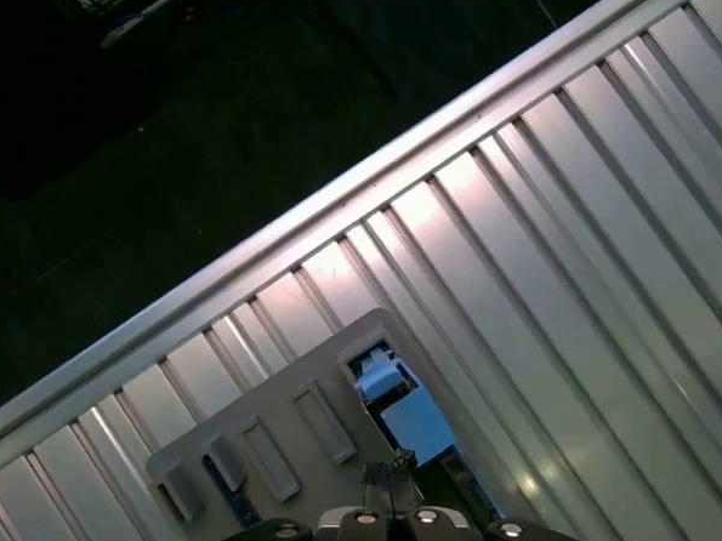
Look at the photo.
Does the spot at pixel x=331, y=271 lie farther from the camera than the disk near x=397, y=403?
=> yes
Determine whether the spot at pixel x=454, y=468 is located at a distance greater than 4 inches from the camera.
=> yes
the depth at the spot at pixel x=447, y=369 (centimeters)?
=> 34.8
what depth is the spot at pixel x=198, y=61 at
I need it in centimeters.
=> 119.5
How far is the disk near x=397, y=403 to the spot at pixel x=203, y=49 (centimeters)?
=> 124.1
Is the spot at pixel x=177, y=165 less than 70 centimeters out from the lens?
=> no
